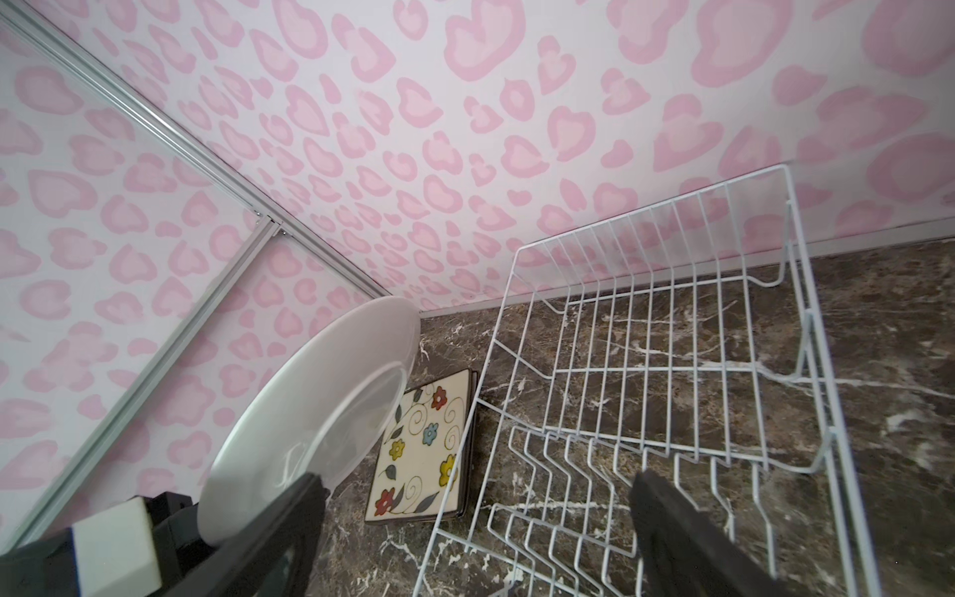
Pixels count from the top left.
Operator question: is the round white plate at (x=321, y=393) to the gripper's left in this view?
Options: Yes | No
Yes
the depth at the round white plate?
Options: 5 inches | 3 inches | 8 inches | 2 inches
8 inches
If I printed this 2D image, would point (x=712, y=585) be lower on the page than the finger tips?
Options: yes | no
yes
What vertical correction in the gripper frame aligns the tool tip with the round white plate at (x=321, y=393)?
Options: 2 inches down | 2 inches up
2 inches down
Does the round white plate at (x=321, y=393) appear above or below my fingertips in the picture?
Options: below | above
above
